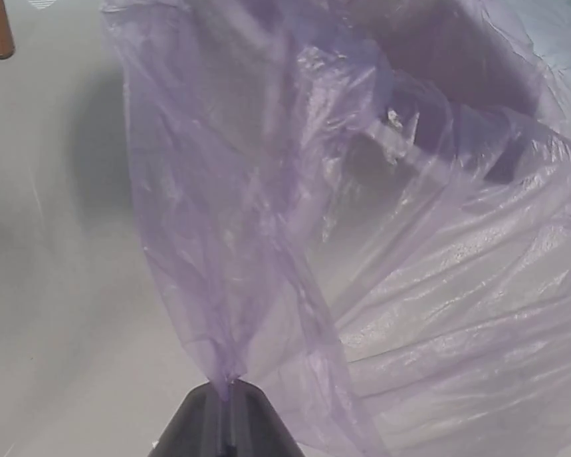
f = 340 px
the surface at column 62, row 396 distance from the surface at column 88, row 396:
0.020 meters
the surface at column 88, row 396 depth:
0.221 meters
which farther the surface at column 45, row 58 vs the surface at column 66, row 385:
the surface at column 45, row 58
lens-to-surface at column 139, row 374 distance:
0.246 meters
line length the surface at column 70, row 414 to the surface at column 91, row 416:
0.017 meters
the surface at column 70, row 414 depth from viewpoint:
0.209 meters
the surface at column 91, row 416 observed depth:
0.216 meters
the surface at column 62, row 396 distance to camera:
0.211 meters
